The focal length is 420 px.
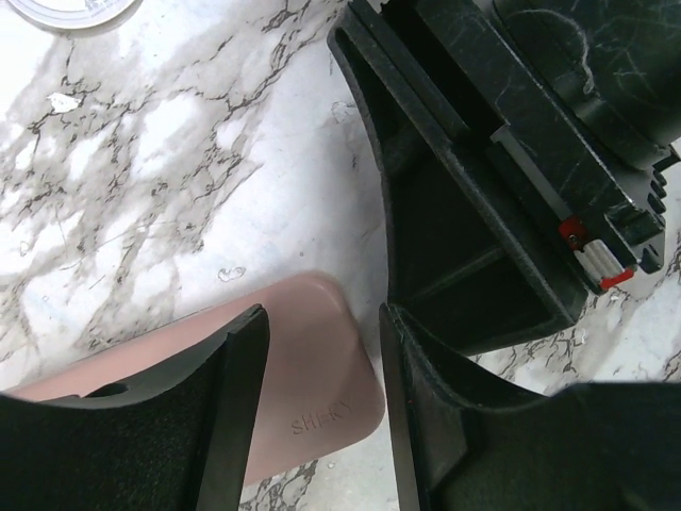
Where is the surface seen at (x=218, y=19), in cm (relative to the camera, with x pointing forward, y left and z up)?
(17.7, 5.4, 10.3)

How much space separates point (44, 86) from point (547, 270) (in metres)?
0.212

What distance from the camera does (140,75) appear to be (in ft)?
0.587

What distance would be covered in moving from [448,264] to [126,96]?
0.155 metres

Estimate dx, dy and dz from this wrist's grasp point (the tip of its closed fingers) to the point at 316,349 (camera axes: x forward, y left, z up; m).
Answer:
(0.003, 0.003, -0.014)

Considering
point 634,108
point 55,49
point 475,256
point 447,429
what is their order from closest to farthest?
point 447,429 → point 634,108 → point 475,256 → point 55,49

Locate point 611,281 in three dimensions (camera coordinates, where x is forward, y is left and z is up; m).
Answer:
(0.097, -0.063, -0.005)

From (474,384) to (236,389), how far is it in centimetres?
5.9

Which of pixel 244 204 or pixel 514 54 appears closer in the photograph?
pixel 514 54

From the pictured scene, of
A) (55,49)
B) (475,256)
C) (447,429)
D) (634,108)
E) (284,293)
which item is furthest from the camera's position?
(55,49)

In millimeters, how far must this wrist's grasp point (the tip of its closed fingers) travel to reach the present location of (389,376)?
36

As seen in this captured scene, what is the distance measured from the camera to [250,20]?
0.177 meters

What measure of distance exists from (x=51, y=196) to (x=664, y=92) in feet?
0.717

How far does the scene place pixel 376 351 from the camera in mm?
185

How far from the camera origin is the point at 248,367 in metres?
0.117

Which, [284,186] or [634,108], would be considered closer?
[634,108]

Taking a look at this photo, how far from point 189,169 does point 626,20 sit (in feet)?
0.520

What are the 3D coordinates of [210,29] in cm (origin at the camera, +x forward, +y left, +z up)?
(17.7, 5.8, 9.9)

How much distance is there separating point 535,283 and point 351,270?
0.093 meters

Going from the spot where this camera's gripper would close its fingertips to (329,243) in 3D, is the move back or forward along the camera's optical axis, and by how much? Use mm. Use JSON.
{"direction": "forward", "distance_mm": 33}

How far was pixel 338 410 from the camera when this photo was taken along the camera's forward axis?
15.4 cm

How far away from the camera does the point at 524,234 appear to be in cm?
10.1

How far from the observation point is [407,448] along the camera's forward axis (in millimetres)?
95

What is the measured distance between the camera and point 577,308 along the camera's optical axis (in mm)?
100

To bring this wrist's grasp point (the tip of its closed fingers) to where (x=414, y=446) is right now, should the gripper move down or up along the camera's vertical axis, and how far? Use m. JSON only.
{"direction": "down", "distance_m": 0.020}

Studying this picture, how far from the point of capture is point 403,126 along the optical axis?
11.8cm
